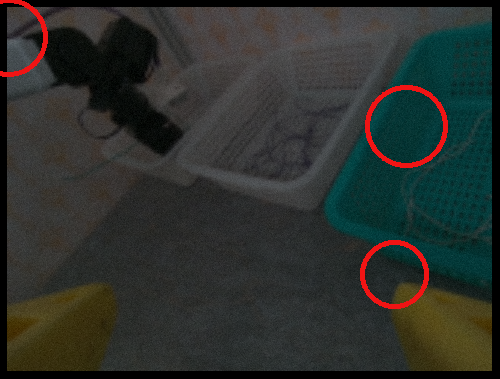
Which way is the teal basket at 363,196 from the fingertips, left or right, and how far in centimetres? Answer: 12.3 to the right
